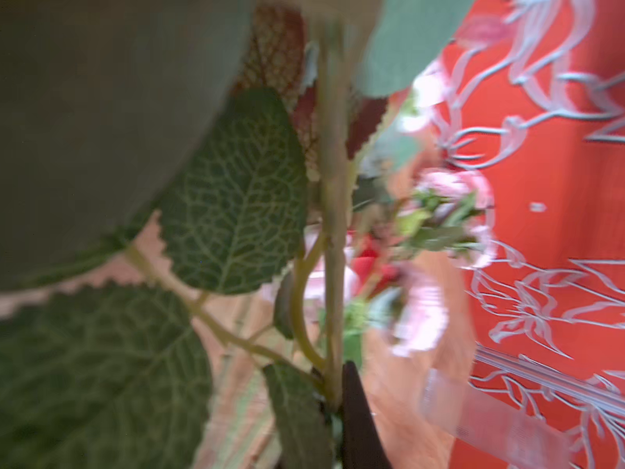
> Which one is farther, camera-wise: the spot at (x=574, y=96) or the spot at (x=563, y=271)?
The spot at (x=563, y=271).
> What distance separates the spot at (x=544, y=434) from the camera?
36.4 centimeters.
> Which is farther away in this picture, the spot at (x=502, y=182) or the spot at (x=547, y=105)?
The spot at (x=502, y=182).
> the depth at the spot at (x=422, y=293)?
22.0 centimeters.
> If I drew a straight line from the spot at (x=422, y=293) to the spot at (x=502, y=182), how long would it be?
33.5 centimeters.
